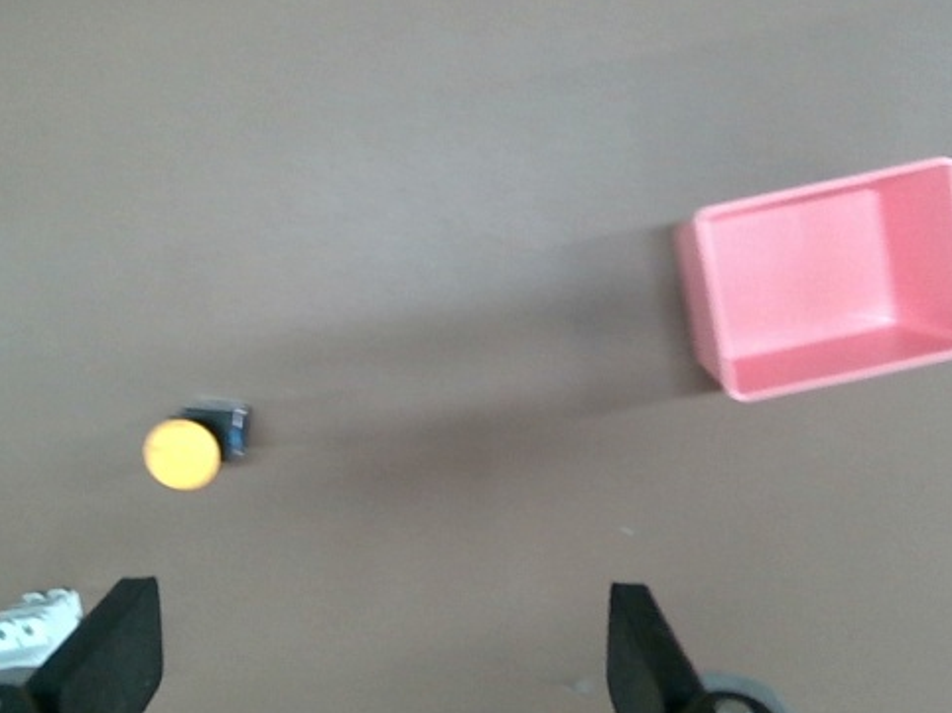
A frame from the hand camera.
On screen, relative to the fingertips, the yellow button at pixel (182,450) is higher.
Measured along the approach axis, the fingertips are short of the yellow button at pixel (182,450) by 9.9 in.
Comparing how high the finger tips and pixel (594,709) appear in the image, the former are higher.
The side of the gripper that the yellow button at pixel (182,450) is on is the left.
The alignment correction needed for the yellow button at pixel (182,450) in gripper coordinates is 5.1 in to the left and 1.5 in down.
